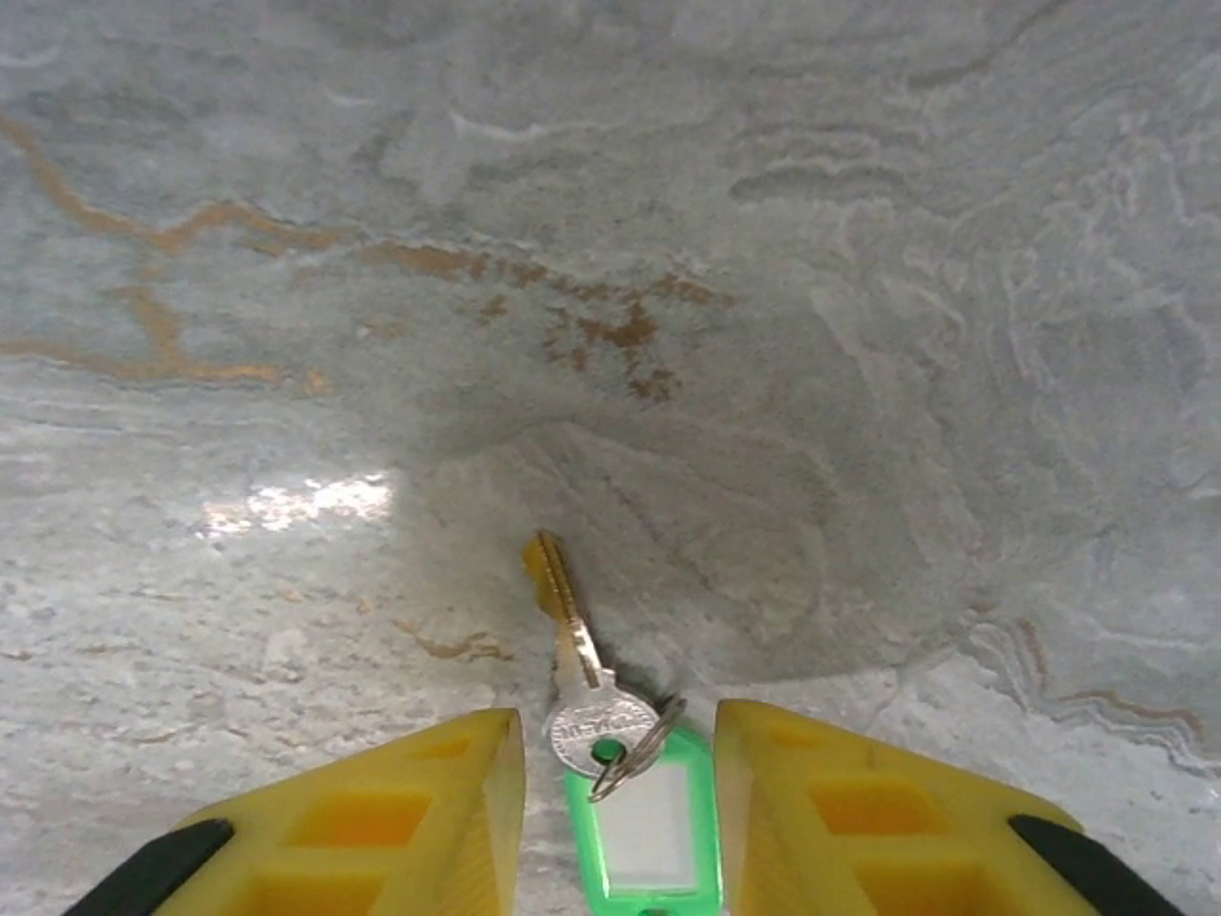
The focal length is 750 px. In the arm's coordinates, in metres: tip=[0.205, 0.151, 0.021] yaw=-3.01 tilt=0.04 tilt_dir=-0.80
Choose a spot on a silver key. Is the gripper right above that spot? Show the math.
Silver key: pixel (577, 659)
Going straight down, the gripper lands at: (622, 690)
Gap right in the picture ≈ -0.005 m
Gap up in the picture ≈ 0.006 m
Picture right, in the arm's axes = (cos(yaw), sin(yaw)) = (cos(-3.01), sin(-3.01)) = (-0.991, -0.131)
Picture up, in the arm's axes = (-sin(yaw), cos(yaw)) = (0.131, -0.991)
Move = gap right × picture right + gap up × picture up = -0.005 × (-0.991, -0.131) + 0.006 × (0.131, -0.991) = (0.006, -0.005) m
Goal = tip + move = (0.205, 0.151) + (0.006, -0.005) = (0.211, 0.146) m
Length of the move = √(0.006² + (-0.005)²) = 0.008 m
Lined up (within 0.02 m)? 0.008 < 0.02, so yes
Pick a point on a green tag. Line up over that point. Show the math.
Green tag: pixel (649, 840)
Going straight down, the gripper lands at: (622, 690)
Gap right in the picture ≈ 0.004 m
Gap up in the picture ≈ -0.032 m
Picture right, in the arm's axes = (cos(yaw), sin(yaw)) = (cos(-3.01), sin(-3.01)) = (-0.991, -0.131)
Picture up, in the arm's axes = (-sin(yaw), cos(yaw)) = (0.131, -0.991)
Move = gap right × picture right + gap up × picture up = 0.004 × (-0.991, -0.131) + (-0.032) × (0.131, -0.991) = (-0.008, 0.031) m
Goal = tip + move = (0.205, 0.151) + (-0.008, 0.031) = (0.197, 0.182) m
Length of the move = √((-0.008)² + 0.031²) = 0.032 m
Lined up before the move (within 0.02 m)? 0.032 ≥ 0.02, so no
